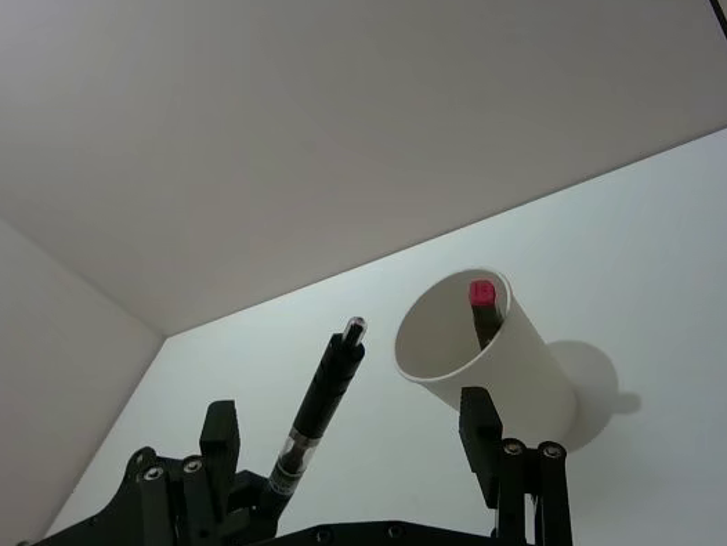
**Question:** Give the 3D distance separating the surface at (x=90, y=11) and the surface at (x=712, y=167).
A) 16 cm
B) 25 cm
C) 59 cm
D) 38 cm
**Answer:** C

**Question:** The surface at (x=49, y=304) vs the surface at (x=712, y=167): is the first one farther from the camera?
A) Yes
B) No
**Answer:** A

**Question:** How far is the surface at (x=90, y=11) from me, looking through this camera?
A) 52 cm
B) 84 cm
**Answer:** A

